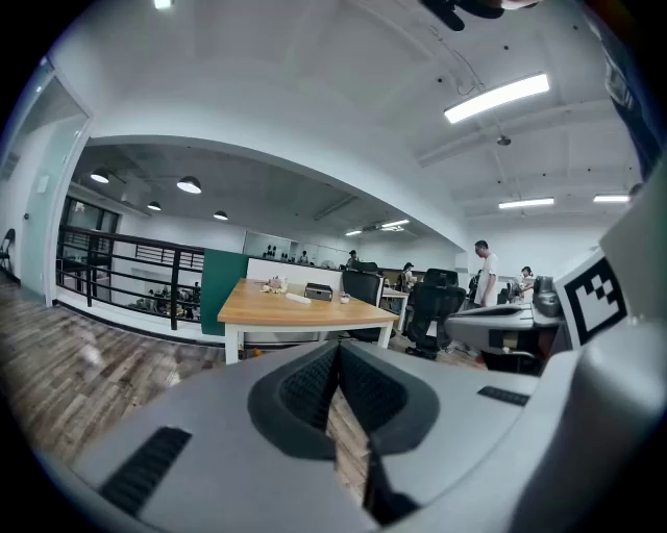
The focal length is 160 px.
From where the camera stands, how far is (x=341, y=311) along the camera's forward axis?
90.7 centimetres

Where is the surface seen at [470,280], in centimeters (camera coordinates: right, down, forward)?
(393.1, 41.9, 379.0)

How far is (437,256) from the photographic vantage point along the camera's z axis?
4.60 m

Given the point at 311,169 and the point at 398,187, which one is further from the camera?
the point at 398,187

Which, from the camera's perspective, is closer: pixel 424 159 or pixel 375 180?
pixel 375 180

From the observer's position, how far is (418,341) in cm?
143.0

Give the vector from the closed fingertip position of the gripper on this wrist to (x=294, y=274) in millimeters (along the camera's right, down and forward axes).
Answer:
(-455, 32, 1533)

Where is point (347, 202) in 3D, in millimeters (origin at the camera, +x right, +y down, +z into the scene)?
(366, -2096, 4925)

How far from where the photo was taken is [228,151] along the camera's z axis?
136.8 cm

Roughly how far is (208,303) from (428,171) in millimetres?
4444

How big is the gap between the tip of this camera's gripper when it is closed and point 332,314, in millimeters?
741

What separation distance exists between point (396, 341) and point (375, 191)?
2.40 metres

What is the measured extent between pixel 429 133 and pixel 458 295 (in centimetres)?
278.3

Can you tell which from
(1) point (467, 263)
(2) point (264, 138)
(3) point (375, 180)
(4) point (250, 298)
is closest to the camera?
(4) point (250, 298)

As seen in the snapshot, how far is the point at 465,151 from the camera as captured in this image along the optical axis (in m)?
1.91

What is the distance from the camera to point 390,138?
235.2cm

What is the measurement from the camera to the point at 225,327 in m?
0.54

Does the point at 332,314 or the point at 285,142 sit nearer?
the point at 332,314

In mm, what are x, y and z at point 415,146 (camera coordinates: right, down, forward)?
(1530, -2338, 2427)

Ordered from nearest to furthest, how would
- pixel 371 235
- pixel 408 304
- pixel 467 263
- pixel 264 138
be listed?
pixel 264 138 → pixel 408 304 → pixel 467 263 → pixel 371 235

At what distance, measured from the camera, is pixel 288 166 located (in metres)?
1.69

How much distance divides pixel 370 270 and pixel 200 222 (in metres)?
5.91

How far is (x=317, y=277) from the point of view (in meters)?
1.77

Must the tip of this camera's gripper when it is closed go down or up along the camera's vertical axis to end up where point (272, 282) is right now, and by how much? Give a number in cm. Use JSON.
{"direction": "down", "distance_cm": 6.2}

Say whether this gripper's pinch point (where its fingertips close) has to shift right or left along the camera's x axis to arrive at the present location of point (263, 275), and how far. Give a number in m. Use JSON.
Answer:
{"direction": "left", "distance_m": 0.738}

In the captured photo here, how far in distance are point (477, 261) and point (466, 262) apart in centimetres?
34.3

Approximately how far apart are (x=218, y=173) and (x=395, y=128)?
4560mm
